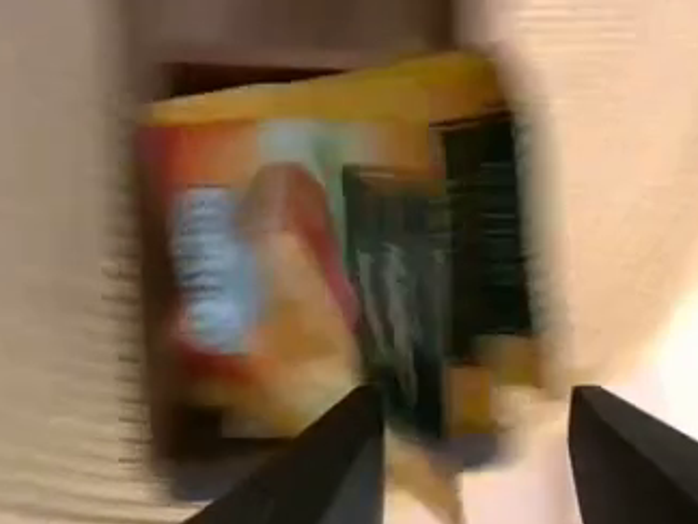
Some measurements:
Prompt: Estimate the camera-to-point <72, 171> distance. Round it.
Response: About 7 in

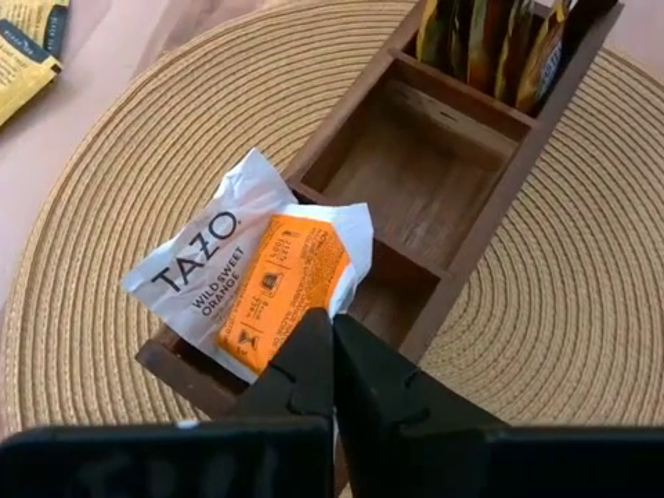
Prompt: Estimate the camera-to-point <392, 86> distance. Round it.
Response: About 8 in

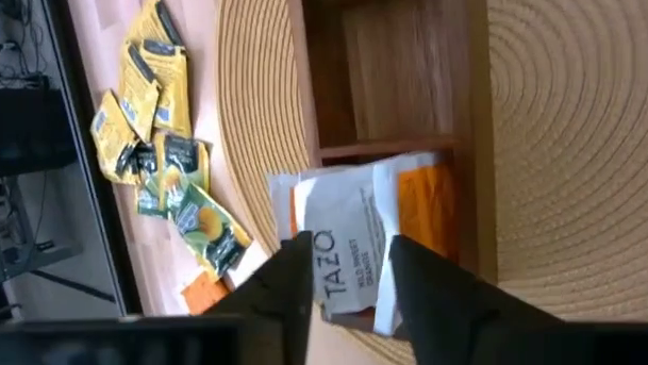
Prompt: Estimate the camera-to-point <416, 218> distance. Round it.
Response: About 5 in

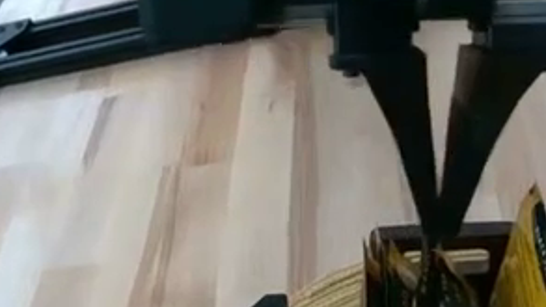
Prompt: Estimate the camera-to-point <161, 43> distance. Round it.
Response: About 7 in

